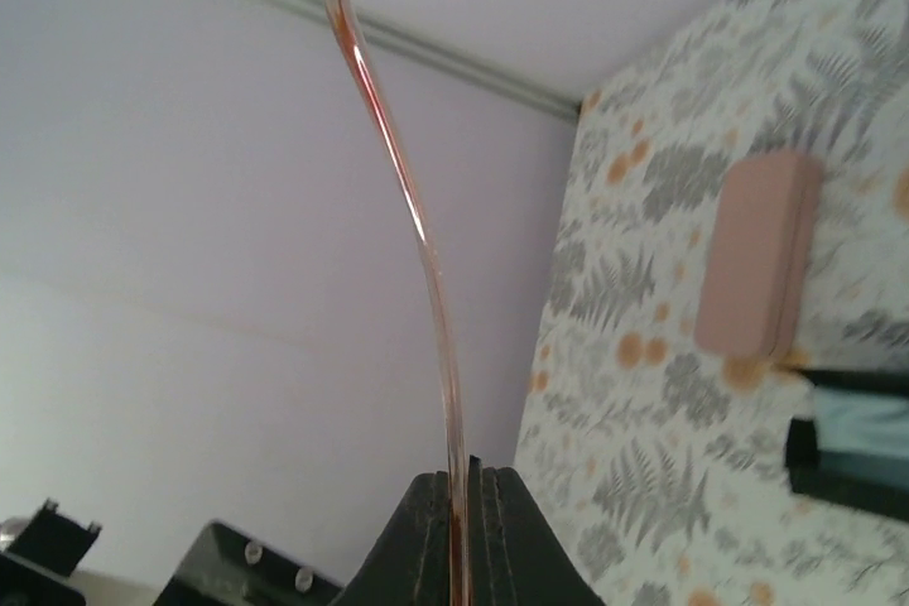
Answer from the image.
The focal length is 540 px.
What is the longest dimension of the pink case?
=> 16.0cm
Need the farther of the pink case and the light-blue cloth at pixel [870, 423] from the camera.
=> The pink case
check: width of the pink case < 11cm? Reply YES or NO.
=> YES
